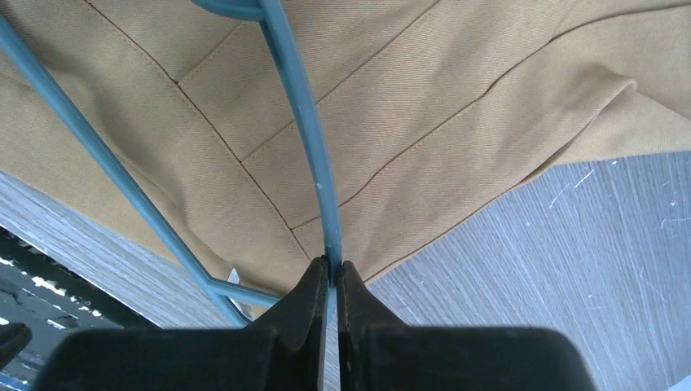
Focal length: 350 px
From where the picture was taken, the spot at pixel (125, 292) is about 19.1 cm away.
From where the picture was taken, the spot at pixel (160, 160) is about 15.9 cm away.
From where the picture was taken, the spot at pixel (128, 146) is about 15.3 cm away.
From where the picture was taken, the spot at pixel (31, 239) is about 16.6 cm away.
